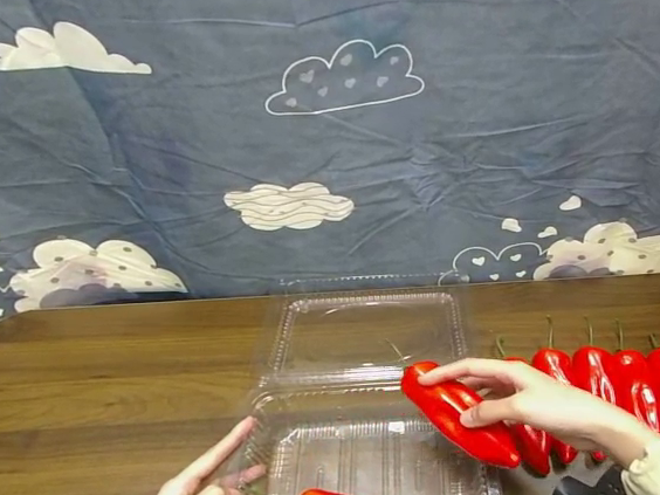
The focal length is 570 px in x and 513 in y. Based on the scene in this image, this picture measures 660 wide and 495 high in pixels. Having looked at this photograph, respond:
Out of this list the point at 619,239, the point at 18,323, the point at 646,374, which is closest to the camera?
the point at 646,374

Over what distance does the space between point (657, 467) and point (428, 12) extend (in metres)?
0.41

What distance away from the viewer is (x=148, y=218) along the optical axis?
25.35 inches

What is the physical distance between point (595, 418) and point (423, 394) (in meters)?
0.14

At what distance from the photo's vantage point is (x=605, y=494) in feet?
1.17

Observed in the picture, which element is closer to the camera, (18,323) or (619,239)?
(619,239)

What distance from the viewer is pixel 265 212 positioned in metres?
0.61

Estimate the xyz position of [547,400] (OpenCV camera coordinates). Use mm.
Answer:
(153, 121, 377)

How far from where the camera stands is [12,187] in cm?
63.1

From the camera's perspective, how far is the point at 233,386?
24.10 inches

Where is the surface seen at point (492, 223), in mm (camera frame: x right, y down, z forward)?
(178, -29, 606)

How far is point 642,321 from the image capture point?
57.3cm

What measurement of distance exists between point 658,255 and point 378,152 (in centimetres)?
35.1

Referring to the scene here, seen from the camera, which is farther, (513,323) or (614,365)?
(513,323)

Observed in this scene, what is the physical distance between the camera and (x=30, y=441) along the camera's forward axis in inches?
23.45

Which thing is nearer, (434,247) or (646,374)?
(646,374)

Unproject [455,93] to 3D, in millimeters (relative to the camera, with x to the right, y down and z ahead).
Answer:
(112, -153, 501)

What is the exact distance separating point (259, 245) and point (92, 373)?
226mm

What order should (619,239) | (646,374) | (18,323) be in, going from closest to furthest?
(646,374) → (619,239) → (18,323)

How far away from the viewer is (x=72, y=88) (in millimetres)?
554

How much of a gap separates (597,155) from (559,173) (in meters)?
0.04

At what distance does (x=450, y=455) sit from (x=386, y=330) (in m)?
0.17

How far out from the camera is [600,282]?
64.3cm
